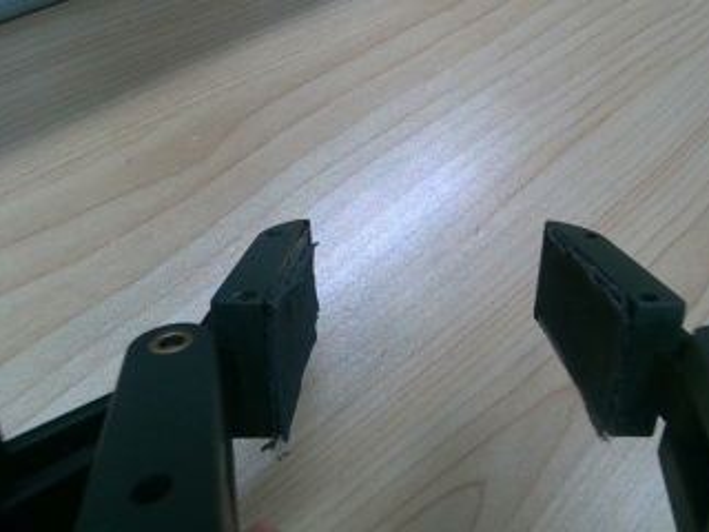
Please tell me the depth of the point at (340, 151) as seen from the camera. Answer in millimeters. 157 mm.
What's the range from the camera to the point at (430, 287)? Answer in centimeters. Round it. 14 cm.
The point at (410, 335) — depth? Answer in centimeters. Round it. 14 cm.
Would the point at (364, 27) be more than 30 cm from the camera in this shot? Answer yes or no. No.
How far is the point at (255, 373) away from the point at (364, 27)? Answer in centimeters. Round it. 15 cm.
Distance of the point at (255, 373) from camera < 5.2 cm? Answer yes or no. No.
